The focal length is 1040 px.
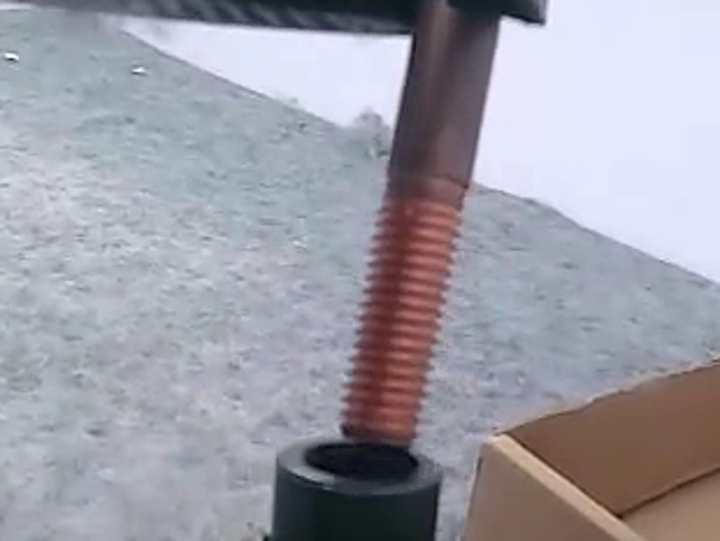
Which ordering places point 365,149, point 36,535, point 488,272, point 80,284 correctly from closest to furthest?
point 36,535 < point 80,284 < point 488,272 < point 365,149

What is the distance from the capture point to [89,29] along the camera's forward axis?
0.709 metres

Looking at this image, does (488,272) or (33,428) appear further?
(488,272)

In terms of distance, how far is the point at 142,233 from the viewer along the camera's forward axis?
1.300 feet

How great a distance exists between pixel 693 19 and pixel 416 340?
0.383m

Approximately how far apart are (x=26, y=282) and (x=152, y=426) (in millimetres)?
92

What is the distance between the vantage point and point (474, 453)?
0.287 metres

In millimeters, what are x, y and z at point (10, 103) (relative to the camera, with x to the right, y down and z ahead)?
(-168, -80, 524)

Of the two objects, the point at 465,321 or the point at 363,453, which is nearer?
the point at 363,453

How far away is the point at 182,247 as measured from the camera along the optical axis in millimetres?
390

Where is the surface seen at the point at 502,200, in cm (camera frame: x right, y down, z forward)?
(7.0, -3.4, 51.6)

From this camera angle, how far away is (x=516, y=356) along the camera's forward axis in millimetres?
352

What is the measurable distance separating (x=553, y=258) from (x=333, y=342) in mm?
152

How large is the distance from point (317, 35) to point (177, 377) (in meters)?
0.336

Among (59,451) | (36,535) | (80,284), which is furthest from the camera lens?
(80,284)

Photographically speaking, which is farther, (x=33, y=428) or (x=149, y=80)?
(x=149, y=80)

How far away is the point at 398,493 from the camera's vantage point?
0.363 feet

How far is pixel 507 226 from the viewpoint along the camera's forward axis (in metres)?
0.482

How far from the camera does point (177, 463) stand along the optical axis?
0.846 feet

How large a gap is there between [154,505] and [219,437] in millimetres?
35

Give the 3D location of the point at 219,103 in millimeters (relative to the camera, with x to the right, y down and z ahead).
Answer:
(-78, -92, 596)

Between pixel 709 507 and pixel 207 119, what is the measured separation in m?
0.363

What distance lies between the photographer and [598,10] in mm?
481
